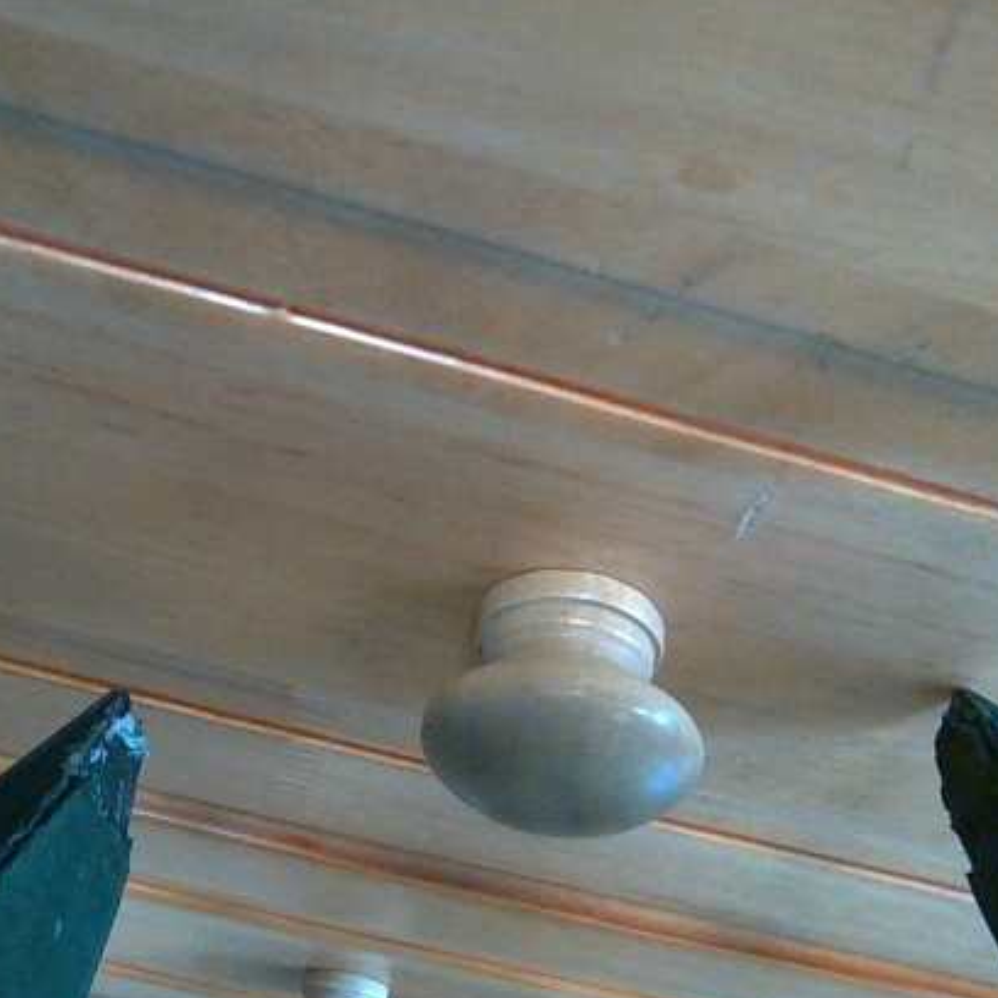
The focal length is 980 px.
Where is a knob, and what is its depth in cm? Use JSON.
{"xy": [563, 725], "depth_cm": 7.9}
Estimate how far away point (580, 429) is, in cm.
7.7
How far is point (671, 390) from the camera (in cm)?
7.3
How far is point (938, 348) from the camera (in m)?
0.07
